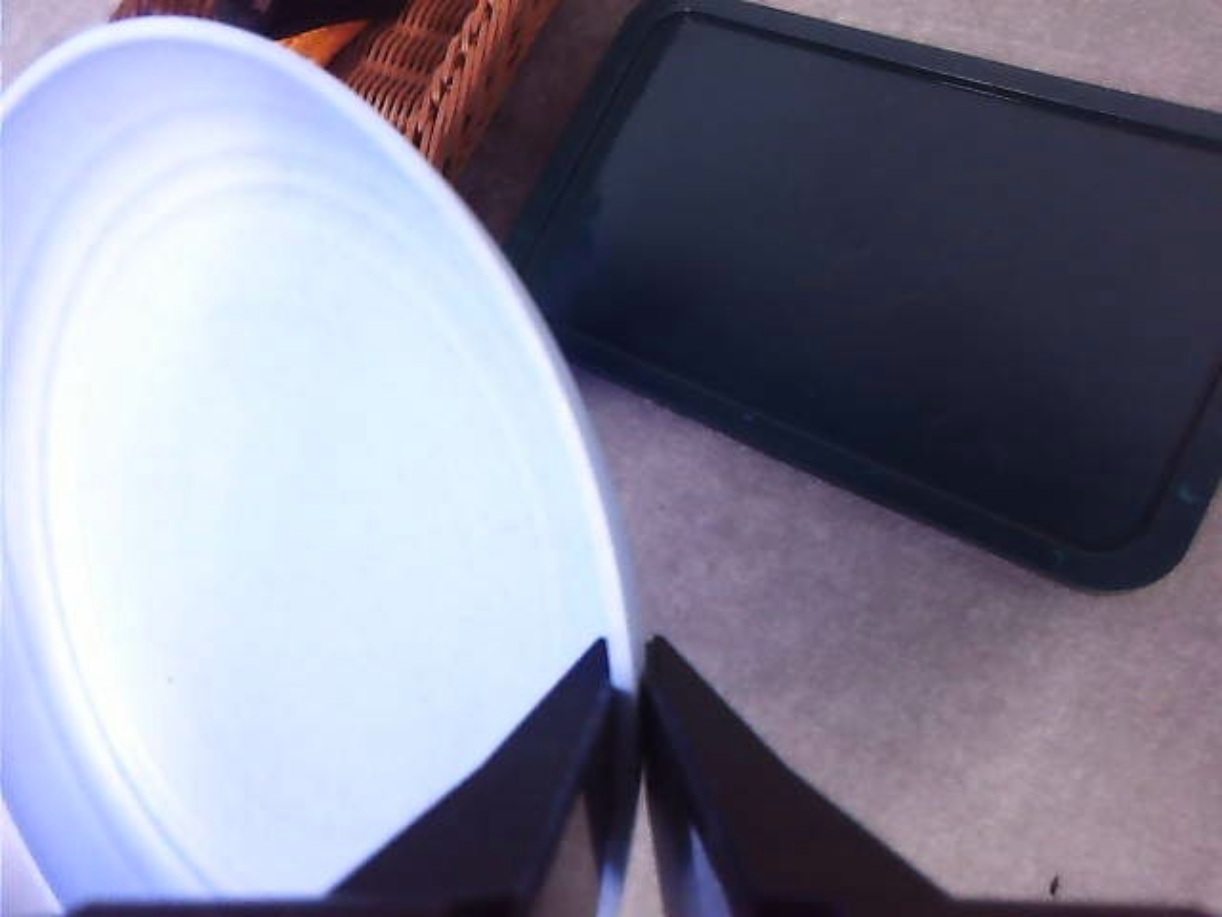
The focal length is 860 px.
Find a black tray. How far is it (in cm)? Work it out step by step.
Pixel: (923, 268)
Opposite edges: (836, 480), (936, 50)
Apparent size = √((936 - 836)² + (480 - 50)²) = 441 px
Real size ≈ 16.5 cm
Distance = focal length · real size / apparent size = 860 · 16.5 / 441 = 32.2 cm
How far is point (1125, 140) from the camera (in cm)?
29.3
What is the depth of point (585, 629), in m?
0.13
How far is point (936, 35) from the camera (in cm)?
32.3
